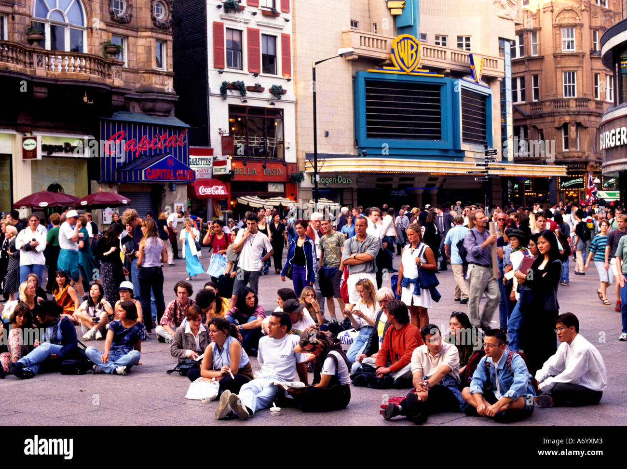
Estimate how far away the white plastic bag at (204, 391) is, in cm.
795.7
